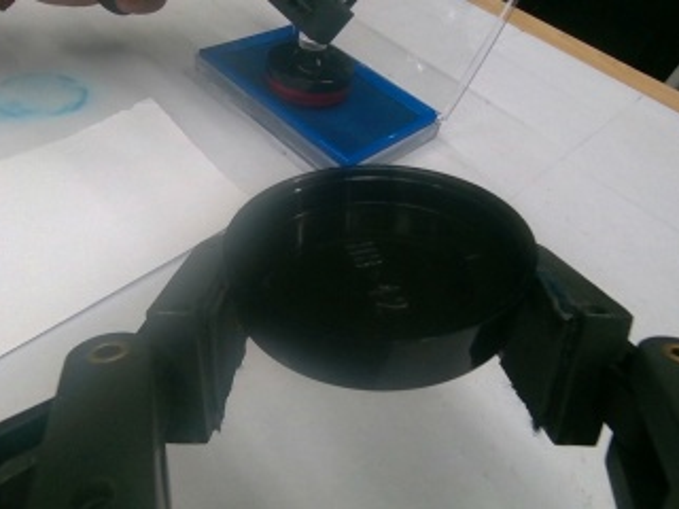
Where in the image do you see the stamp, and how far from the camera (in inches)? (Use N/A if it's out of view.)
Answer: <308, 71>, 10 in
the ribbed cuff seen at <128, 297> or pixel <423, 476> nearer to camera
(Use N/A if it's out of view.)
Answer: N/A
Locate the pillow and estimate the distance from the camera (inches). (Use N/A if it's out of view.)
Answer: N/A
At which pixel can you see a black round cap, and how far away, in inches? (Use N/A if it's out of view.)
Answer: <378, 272>, 4 in
